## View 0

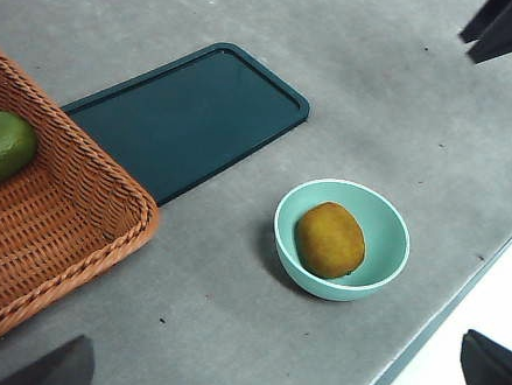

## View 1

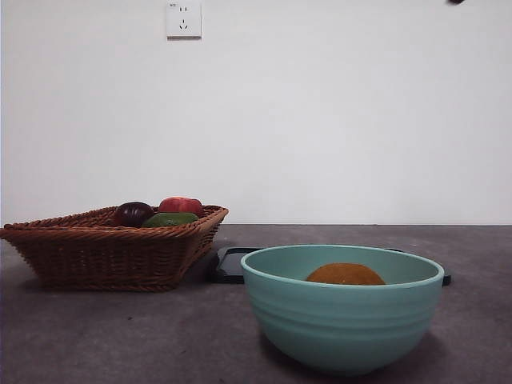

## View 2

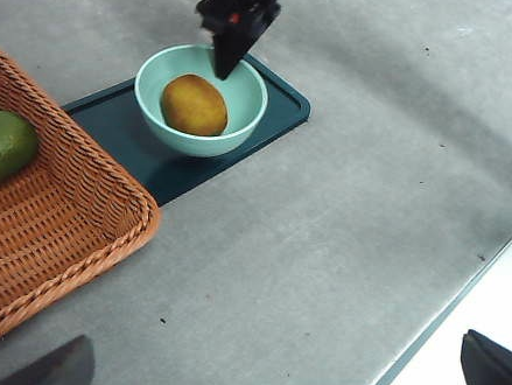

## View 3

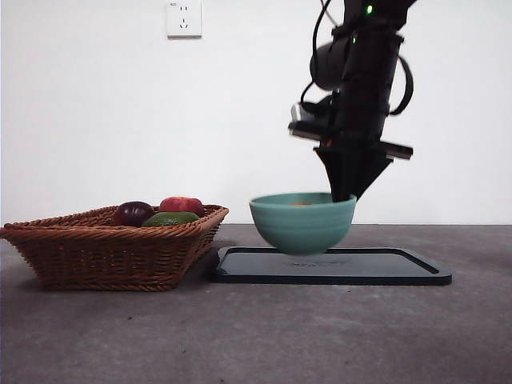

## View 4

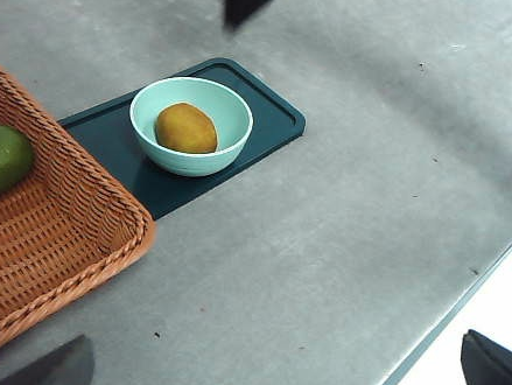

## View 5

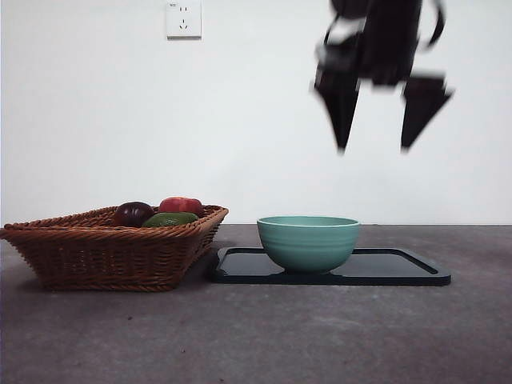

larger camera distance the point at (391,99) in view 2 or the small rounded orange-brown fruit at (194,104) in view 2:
the point at (391,99) in view 2
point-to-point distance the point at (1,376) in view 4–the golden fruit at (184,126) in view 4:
272 mm
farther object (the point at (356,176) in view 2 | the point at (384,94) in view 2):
the point at (384,94) in view 2
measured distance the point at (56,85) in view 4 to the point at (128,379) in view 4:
367 mm
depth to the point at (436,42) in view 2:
778 mm
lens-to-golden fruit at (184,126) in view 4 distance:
537 mm
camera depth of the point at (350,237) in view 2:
521 mm
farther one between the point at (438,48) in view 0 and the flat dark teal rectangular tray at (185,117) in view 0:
the point at (438,48) in view 0
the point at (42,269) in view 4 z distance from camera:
454 mm
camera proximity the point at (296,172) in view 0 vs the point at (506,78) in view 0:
the point at (296,172) in view 0
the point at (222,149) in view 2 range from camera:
529 mm
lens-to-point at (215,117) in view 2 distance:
538 mm
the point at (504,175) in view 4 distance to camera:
636 mm
